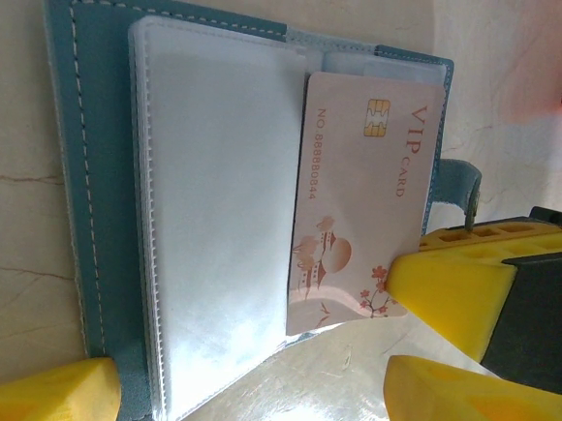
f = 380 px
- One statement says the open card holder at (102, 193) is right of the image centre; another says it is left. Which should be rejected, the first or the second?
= the first
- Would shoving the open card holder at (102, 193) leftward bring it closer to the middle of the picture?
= no
